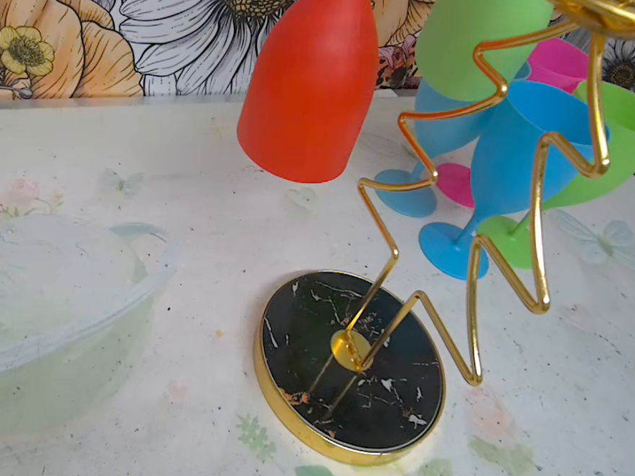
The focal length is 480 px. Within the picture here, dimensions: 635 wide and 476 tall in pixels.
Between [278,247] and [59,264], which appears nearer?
[59,264]

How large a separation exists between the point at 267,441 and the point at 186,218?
216 mm

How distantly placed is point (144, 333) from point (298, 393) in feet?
0.425

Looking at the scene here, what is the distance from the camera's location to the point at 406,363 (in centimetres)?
41.4

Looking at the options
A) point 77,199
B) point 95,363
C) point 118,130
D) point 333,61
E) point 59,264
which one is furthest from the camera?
point 118,130

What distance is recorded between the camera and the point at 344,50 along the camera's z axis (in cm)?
27.9

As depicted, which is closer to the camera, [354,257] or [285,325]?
[285,325]

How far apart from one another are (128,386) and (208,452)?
0.244 ft

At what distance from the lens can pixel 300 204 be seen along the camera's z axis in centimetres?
53.2

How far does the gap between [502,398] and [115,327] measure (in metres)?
0.332

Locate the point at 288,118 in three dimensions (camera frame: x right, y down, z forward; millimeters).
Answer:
(-20, -67, 293)

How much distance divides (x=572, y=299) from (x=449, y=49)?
329mm

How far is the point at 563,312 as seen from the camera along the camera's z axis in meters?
0.546

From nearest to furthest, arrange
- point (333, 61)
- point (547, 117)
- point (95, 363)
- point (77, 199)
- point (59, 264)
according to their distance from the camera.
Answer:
1. point (333, 61)
2. point (95, 363)
3. point (59, 264)
4. point (77, 199)
5. point (547, 117)

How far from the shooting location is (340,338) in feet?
1.342

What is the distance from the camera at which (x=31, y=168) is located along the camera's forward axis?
17.39 inches

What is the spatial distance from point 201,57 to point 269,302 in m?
0.349

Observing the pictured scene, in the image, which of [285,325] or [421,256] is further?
[421,256]

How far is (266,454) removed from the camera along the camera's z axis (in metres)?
0.347

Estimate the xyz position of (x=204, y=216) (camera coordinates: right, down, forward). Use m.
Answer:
(-0.117, -0.020, 0.475)

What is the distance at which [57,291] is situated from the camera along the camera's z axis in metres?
0.368

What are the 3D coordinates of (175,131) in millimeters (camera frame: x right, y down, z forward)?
(-169, -117, 548)

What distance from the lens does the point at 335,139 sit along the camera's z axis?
310 mm
